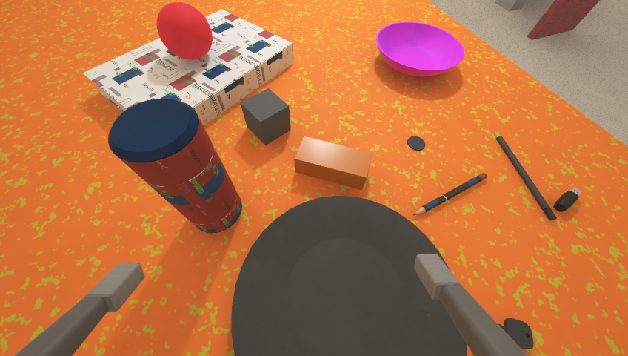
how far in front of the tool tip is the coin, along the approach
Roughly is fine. 24 cm.
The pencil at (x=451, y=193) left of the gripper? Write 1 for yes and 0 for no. 0
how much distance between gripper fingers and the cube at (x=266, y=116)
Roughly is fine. 22 cm.
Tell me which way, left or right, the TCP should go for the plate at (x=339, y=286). Right.
